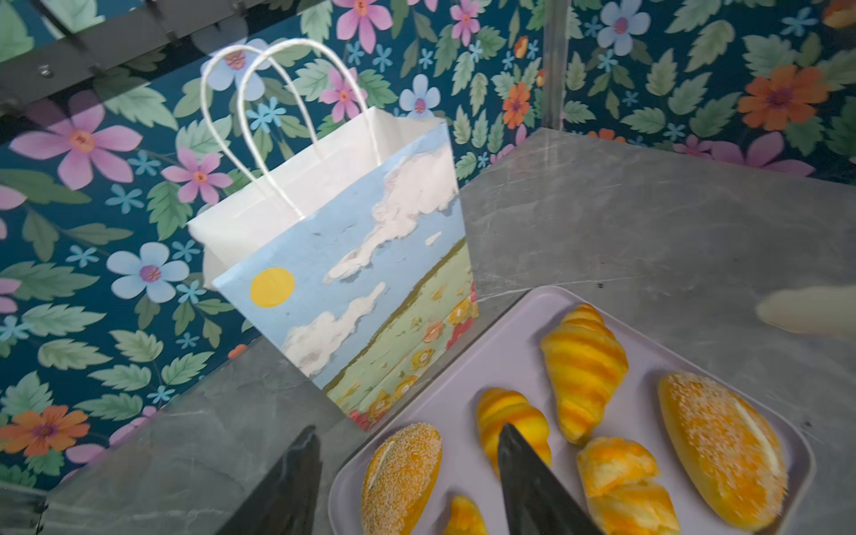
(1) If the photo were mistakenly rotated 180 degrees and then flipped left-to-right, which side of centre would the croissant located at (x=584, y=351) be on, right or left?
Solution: right
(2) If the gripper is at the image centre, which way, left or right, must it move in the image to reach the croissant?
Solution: right
